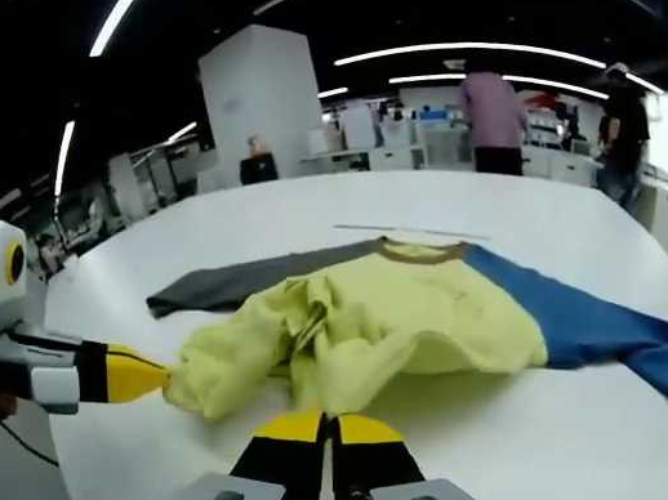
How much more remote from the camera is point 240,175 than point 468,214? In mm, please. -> Approximately 2229 millimetres.
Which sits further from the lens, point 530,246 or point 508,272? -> It's point 530,246.
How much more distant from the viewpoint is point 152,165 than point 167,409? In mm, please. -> 4069 millimetres more distance.
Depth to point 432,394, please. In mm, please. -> 164 millimetres from the camera.
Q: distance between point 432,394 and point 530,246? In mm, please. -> approx 301 millimetres
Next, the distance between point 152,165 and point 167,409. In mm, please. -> Around 5546 millimetres.
